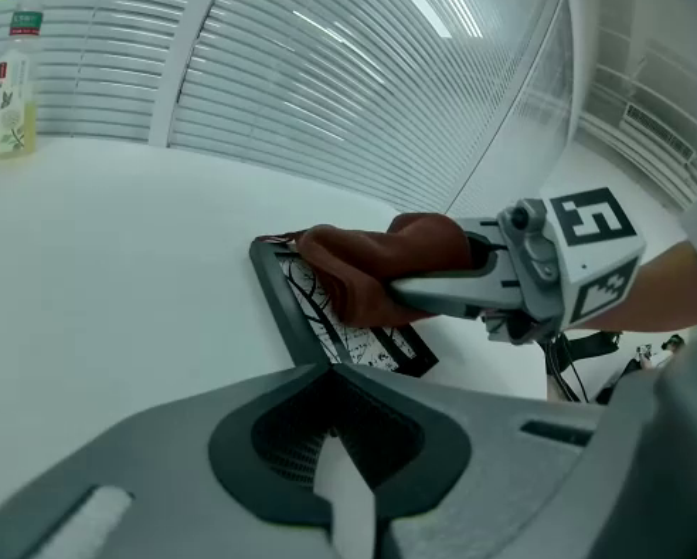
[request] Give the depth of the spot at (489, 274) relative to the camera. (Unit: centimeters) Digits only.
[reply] 15.1
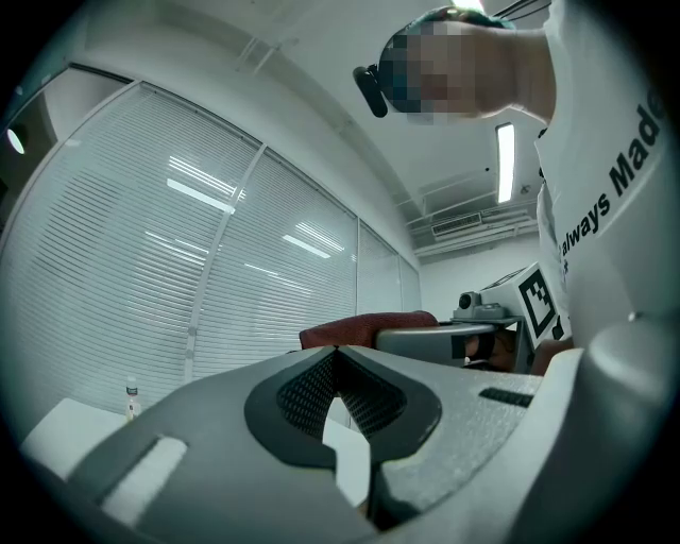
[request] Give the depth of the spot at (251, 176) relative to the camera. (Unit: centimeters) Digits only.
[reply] 79.5
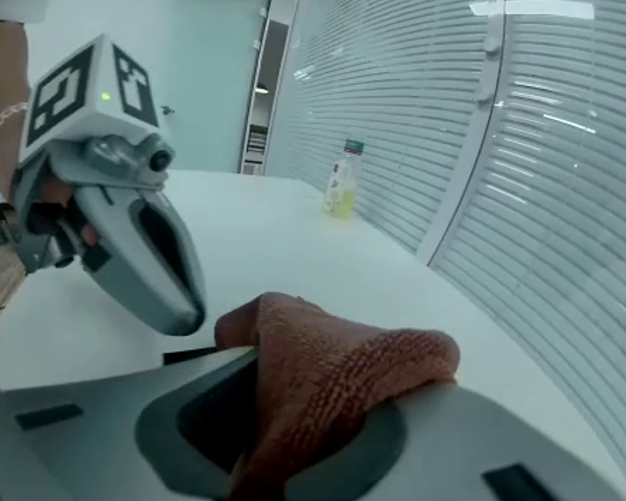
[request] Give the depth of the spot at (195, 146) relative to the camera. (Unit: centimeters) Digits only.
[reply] 160.4
